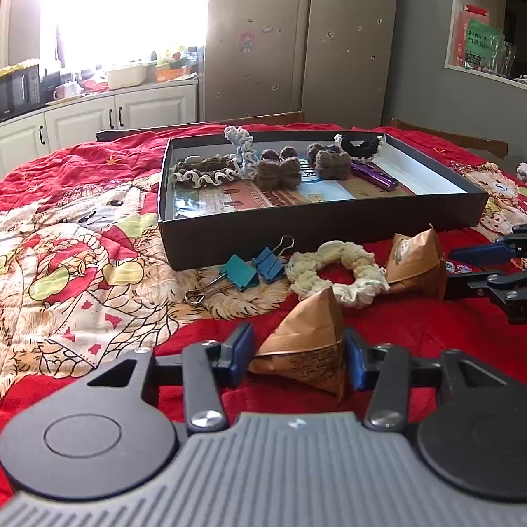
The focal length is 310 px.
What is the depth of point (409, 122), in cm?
136.6
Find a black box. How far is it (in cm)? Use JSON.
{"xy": [199, 241], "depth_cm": 19.9}
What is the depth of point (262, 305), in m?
0.189
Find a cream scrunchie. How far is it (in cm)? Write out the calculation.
Location: (302, 268)
Endpoints: (286, 265), (386, 279)
Span in pixels = sqrt((386 - 286)^2 + (279 - 265)^2) = 101 px
Physical span: about 6.8 cm
Depth = focal length * physical span / span in pixels = 310 * 6.8 / 101 = 20.9 cm
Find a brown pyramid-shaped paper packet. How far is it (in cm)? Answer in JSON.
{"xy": [304, 348], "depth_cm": 13.1}
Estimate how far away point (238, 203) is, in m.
0.281
